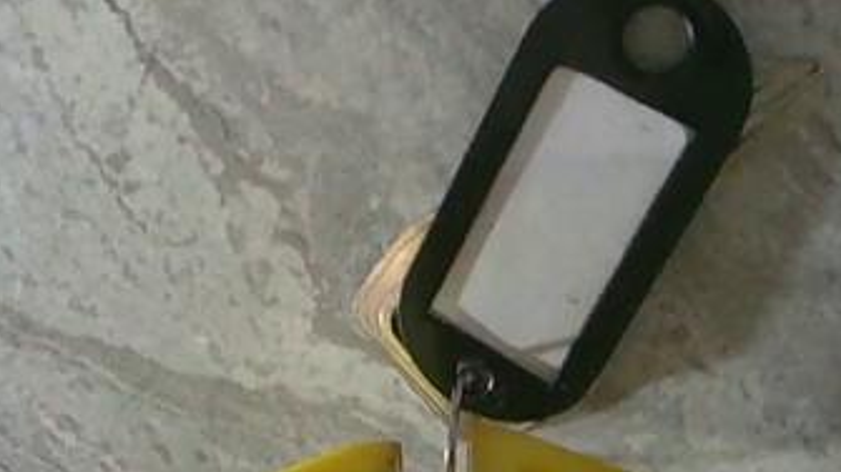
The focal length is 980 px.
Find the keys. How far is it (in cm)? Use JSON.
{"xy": [571, 209], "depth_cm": 9.8}
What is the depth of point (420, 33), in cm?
9.9
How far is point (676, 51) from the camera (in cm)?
9.1
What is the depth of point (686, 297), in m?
0.10
